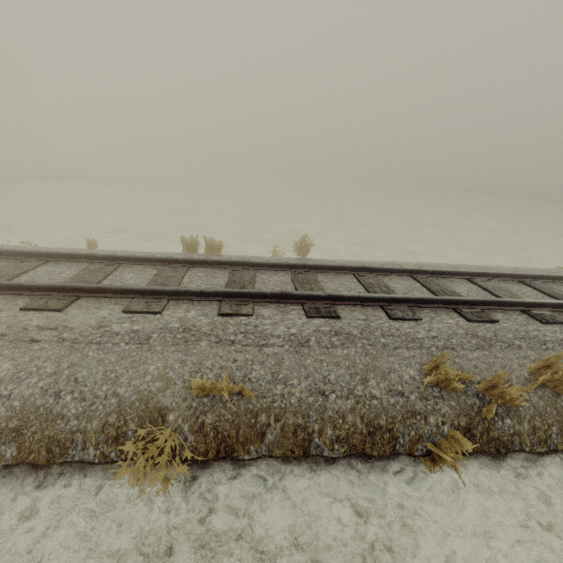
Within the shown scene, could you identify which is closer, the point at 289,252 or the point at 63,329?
the point at 63,329

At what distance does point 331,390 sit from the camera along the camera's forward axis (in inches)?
135

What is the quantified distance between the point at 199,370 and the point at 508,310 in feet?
18.8

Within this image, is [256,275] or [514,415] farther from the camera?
[256,275]

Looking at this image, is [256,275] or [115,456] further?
[256,275]

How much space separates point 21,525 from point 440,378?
466 cm

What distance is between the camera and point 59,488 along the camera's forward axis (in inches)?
113

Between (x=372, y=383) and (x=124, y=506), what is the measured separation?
3014mm

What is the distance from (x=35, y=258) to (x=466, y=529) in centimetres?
821

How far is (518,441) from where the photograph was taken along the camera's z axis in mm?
3432

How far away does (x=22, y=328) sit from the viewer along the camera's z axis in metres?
3.82

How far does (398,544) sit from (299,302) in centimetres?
320

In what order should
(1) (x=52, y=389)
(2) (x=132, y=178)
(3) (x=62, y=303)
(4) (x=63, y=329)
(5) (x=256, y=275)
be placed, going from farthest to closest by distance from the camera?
1. (2) (x=132, y=178)
2. (5) (x=256, y=275)
3. (3) (x=62, y=303)
4. (4) (x=63, y=329)
5. (1) (x=52, y=389)

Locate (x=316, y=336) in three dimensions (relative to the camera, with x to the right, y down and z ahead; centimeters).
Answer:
(52, 82, 421)

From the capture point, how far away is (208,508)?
2.96 meters

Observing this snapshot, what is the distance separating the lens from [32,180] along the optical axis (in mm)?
22891

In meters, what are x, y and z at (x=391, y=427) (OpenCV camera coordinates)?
(1.27, 1.70, 3.27)

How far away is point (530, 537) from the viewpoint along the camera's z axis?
3084 mm

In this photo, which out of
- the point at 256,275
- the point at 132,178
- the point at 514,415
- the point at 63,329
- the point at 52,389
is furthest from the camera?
the point at 132,178

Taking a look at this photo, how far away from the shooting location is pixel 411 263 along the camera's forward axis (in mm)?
8258
